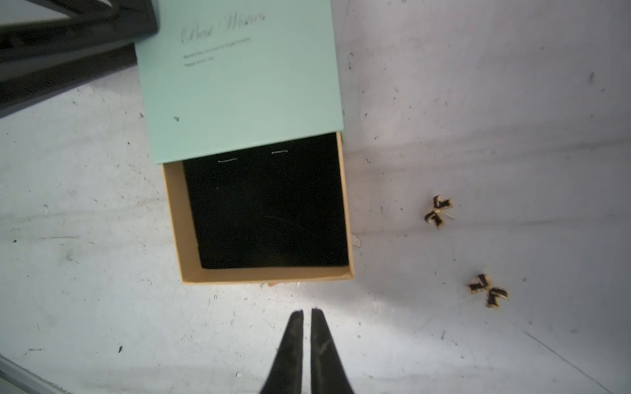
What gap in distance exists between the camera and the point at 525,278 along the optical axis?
0.111 meters

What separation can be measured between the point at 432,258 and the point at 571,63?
10.6 cm

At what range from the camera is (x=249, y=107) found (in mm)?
99

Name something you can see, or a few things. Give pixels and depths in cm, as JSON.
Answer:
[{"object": "drawer-style jewelry box", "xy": [239, 78], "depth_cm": 9.9}]

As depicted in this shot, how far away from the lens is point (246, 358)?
0.146 m

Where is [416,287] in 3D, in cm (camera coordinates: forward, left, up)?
(12.2, -5.9, -4.7)

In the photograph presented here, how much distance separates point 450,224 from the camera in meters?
0.117

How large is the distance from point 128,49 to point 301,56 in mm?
79

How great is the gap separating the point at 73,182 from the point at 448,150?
25.6 cm

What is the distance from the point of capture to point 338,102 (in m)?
0.091

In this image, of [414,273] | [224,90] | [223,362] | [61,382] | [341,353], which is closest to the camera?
[341,353]

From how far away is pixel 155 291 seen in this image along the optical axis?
15.8 cm

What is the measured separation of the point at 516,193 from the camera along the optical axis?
4.32 inches

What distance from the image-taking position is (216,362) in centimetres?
15.1

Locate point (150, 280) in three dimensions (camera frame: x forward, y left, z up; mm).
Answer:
(158, 113, -56)

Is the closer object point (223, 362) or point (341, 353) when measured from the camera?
point (341, 353)

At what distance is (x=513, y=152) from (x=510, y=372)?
106 mm

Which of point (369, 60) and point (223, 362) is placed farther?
point (223, 362)
